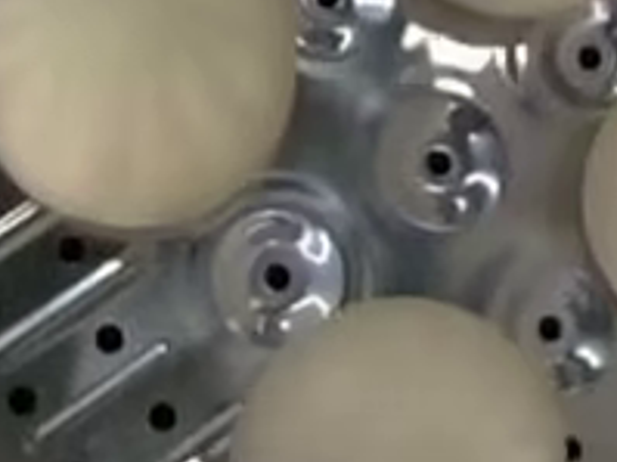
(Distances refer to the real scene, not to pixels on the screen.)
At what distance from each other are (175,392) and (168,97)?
7.6 cm

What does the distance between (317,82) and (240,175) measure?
0.046 metres

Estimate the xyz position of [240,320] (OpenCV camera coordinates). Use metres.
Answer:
(-0.017, 0.022, 0.251)

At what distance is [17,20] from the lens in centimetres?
21.0

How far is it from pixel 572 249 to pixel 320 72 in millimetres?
79

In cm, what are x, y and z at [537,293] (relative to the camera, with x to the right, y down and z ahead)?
(5.9, 1.6, 25.9)

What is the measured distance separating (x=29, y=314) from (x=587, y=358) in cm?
14.0

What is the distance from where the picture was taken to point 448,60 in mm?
263

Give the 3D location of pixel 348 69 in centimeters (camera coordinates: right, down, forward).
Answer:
(1.1, -4.1, 26.1)

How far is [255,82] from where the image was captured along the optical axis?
0.219 metres

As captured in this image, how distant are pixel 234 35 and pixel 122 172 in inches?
1.45

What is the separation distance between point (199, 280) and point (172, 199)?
0.036 meters

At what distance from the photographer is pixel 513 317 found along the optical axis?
25.8 centimetres

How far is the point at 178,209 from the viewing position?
223mm

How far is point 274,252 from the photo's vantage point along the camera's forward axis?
253 mm

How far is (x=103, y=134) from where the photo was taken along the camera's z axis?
0.209m

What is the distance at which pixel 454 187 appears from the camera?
260mm

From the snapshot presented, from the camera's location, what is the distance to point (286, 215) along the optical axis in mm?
255
